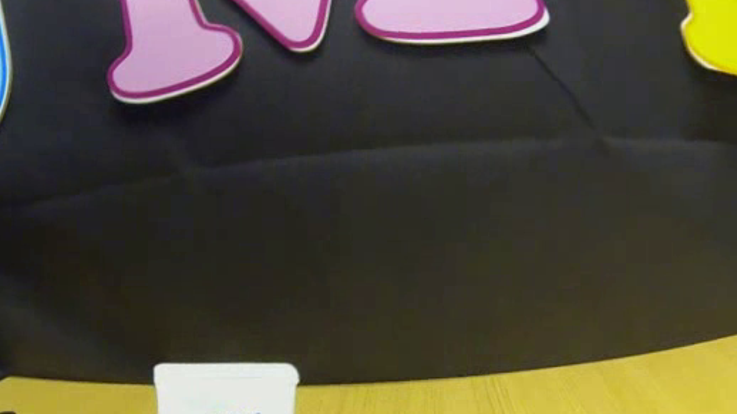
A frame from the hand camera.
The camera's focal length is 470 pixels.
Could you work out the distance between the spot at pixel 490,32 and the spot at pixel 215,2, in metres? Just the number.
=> 0.216
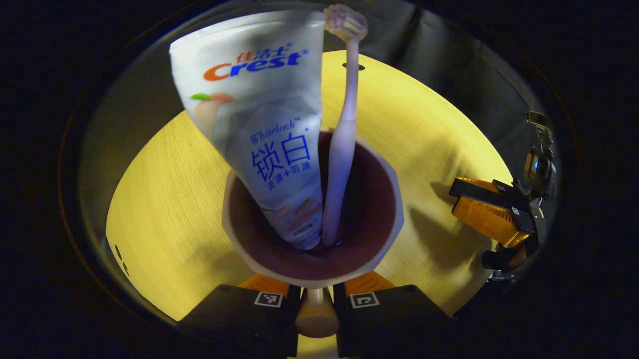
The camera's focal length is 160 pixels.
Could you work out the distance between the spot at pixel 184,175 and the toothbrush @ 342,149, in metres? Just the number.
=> 0.225
